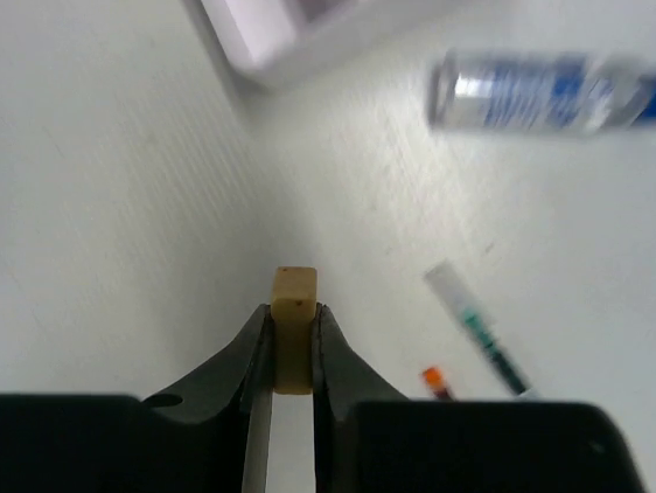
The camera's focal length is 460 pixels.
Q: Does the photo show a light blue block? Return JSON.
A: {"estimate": false}
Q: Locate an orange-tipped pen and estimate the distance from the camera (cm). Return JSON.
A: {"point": [437, 382], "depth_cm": 25.7}
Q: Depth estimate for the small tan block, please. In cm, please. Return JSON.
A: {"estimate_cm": 12.9}
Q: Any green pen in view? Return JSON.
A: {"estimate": true}
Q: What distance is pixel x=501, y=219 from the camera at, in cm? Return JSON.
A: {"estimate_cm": 24.4}
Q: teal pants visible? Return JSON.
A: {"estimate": false}
